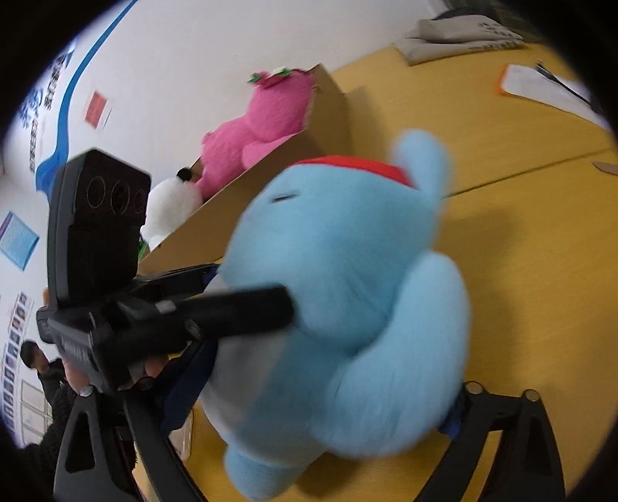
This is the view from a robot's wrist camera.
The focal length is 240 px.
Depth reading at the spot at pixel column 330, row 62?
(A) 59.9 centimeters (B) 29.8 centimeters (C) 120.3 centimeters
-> A
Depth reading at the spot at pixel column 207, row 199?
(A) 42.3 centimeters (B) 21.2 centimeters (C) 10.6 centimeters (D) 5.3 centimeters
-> A
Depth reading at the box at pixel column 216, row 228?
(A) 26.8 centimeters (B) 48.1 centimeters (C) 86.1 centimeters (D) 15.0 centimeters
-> A
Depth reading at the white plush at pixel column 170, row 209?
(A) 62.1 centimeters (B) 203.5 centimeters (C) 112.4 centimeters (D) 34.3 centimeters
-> D
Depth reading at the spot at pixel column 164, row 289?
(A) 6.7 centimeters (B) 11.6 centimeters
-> B
